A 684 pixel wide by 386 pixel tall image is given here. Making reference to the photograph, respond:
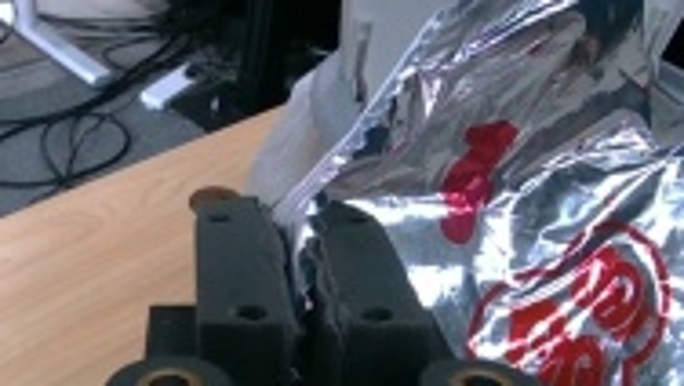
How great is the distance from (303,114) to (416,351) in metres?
0.234

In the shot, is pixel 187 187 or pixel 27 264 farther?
pixel 187 187

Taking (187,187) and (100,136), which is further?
(100,136)

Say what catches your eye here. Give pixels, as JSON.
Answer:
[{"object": "crinkled silver-and-red foil", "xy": [587, 278]}]

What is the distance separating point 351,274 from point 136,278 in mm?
495

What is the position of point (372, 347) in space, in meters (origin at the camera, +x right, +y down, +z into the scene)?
(0.003, 0.016, 0.082)

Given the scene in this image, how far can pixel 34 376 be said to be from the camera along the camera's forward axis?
471 millimetres

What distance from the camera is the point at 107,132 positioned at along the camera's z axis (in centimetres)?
182.1

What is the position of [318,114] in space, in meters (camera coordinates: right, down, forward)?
(-0.010, -0.029, 0.303)

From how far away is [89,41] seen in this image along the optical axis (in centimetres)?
215.7

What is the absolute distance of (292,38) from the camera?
1824mm

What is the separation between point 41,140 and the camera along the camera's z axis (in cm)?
174.8

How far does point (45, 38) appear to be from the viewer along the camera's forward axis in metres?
2.072

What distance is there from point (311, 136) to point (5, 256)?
348 mm

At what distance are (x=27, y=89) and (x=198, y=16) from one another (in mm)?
484

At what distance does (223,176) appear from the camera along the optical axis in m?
0.684

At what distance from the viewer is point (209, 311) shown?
8.5cm

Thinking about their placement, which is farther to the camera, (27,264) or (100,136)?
(100,136)
